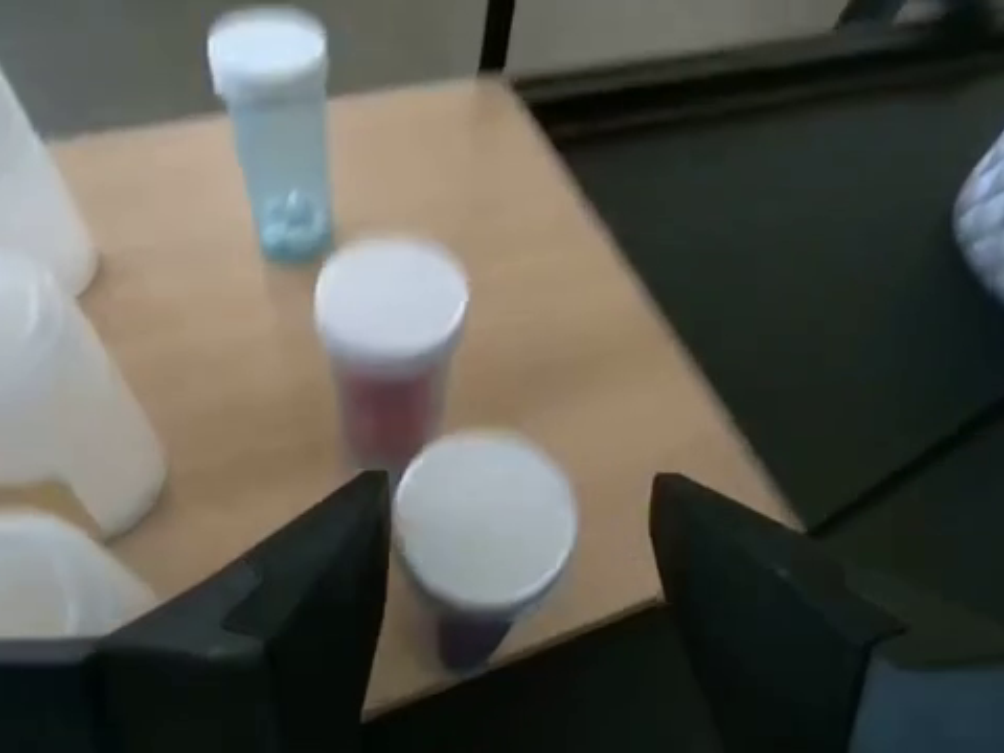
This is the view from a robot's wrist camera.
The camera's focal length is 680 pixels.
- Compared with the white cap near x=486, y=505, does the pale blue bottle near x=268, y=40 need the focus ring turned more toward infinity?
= yes
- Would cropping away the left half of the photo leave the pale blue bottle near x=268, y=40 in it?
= no
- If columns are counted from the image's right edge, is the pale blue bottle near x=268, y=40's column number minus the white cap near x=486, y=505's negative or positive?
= positive
